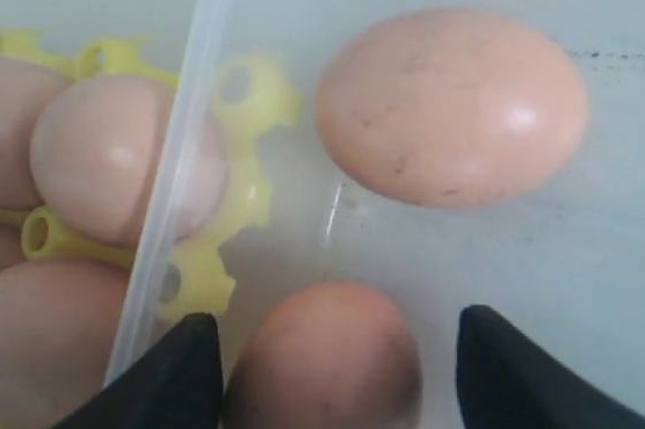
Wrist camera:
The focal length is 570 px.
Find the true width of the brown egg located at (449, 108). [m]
0.054 meters
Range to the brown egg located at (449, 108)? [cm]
10.5 centimeters
